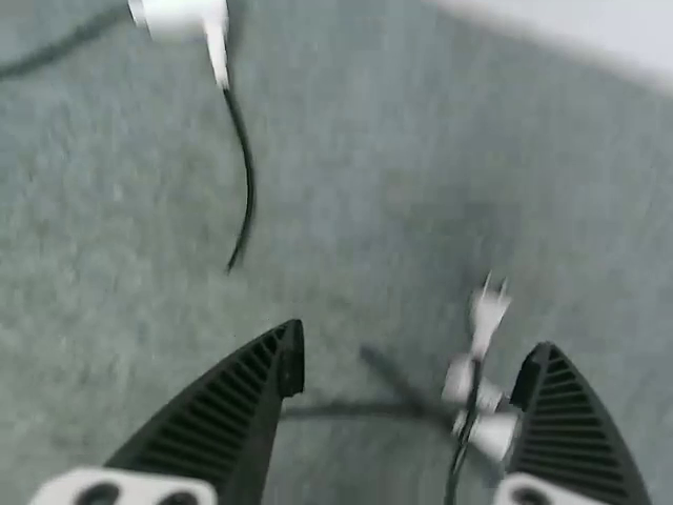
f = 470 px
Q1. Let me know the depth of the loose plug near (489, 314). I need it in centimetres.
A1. About 31.7 cm

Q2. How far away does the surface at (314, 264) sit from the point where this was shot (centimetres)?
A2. About 30.2 cm

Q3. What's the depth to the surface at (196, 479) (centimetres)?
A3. About 7.5 cm

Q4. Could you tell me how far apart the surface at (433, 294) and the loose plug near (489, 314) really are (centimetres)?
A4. About 4.0 cm

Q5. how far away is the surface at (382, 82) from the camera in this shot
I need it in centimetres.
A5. About 32.7 cm

